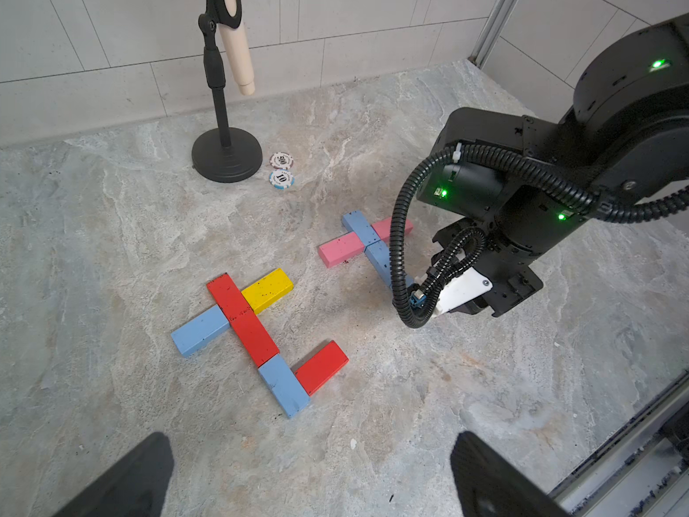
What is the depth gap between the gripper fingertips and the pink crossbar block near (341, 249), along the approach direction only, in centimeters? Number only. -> 32.1
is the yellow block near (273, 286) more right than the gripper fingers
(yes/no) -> No
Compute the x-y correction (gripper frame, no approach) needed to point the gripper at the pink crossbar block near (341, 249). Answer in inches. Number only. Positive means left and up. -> [-1.5, -2.8]
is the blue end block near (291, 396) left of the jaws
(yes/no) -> Yes
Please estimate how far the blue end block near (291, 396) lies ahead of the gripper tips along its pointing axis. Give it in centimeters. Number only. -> 16.4
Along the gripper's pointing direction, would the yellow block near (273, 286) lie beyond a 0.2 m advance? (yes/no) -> Yes
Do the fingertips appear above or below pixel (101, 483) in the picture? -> Above
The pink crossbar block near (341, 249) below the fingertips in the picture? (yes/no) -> No
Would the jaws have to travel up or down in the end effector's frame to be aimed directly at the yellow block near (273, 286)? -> down
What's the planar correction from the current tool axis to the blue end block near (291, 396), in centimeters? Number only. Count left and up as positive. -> [2.3, -16.4]
